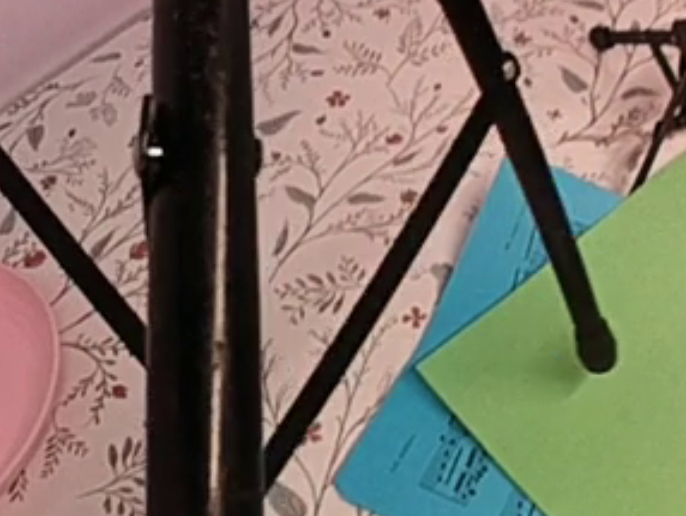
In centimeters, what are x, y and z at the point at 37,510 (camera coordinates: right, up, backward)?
(-15.1, -12.8, -37.7)

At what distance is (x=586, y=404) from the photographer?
1.221ft

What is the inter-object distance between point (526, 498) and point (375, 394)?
9.1cm

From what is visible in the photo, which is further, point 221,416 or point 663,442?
point 663,442

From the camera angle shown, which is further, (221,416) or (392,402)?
(392,402)

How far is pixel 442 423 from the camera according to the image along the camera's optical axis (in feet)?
1.246

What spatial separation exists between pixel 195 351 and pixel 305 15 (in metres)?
0.586

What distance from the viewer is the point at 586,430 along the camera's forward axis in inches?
14.34

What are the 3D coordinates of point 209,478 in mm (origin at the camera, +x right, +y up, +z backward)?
(-13, -22, -78)

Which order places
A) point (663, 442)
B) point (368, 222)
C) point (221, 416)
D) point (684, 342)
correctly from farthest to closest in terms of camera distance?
point (368, 222) > point (684, 342) > point (663, 442) > point (221, 416)

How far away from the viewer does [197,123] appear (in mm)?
86

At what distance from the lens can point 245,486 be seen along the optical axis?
0.079 meters

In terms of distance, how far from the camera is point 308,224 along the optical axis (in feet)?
1.576

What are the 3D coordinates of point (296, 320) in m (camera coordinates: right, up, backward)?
(-0.025, -0.033, -0.435)

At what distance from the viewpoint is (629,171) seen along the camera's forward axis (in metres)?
0.467

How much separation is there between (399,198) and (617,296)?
14.4 centimetres

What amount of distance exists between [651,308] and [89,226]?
0.342m

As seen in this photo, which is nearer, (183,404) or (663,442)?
(183,404)

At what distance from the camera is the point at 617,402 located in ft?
1.214

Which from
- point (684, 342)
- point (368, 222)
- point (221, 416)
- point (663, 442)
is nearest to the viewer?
point (221, 416)

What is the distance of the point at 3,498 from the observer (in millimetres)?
384

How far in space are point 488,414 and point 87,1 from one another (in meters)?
0.500

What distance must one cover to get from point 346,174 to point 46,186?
0.700ft
